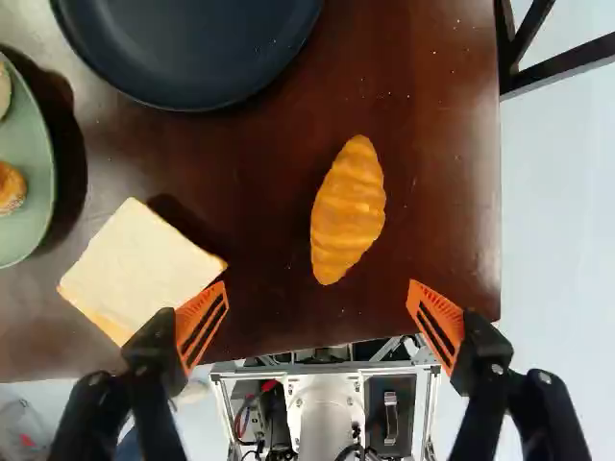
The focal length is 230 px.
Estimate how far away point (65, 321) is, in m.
0.28
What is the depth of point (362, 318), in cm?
26.8
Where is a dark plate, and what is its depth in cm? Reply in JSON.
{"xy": [192, 49], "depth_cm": 20.1}
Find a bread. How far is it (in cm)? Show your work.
Location: (140, 264)
Edges: (95, 324), (177, 231)
Apparent size = sqrt((177 - 95)^2 + (324 - 231)^2) = 124 px
Real size ≈ 12.9 cm
Distance from the camera = focal length * real size / apparent size = 230 * 12.9 / 124 = 23.9 cm
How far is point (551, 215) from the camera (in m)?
0.90
